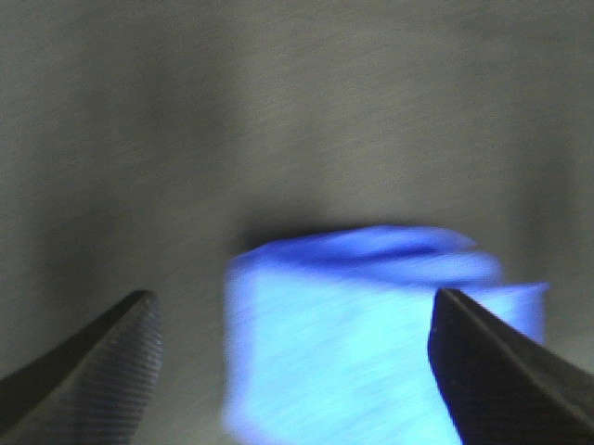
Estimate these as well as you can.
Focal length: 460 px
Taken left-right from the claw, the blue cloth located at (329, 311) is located 2.2 cm to the right.
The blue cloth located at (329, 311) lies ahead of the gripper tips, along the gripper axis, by 12.7 cm.
